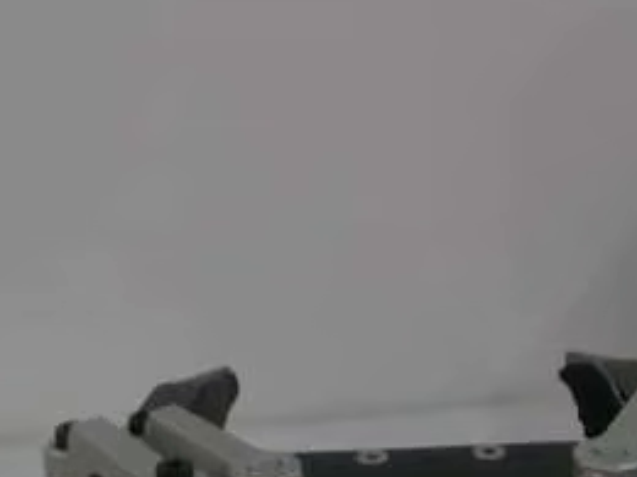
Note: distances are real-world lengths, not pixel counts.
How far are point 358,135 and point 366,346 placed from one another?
6.33 inches

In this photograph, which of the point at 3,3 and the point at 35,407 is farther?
the point at 35,407

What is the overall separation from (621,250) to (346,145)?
0.229m

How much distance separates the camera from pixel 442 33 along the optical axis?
0.571 meters

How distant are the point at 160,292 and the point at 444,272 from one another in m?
0.212

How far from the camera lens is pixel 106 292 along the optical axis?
0.599m

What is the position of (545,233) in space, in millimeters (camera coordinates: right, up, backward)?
(173, 4, -608)

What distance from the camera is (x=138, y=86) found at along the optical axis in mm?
568

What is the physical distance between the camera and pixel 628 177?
60.2 centimetres

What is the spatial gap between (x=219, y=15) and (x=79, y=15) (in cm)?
9.5

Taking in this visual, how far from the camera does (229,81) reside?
1.872 ft

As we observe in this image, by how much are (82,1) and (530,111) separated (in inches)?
12.91

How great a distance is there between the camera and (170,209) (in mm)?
589

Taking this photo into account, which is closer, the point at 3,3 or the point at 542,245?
the point at 3,3

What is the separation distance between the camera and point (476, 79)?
22.81 inches

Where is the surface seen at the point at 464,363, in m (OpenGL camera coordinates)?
(0.114, -0.096, -0.629)

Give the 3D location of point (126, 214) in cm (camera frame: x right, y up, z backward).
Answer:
(-13.7, 1.8, -58.7)

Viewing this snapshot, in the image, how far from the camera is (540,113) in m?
0.587

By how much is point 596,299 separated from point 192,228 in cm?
31.4

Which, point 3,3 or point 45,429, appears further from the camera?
point 45,429

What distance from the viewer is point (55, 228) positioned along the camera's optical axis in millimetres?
587
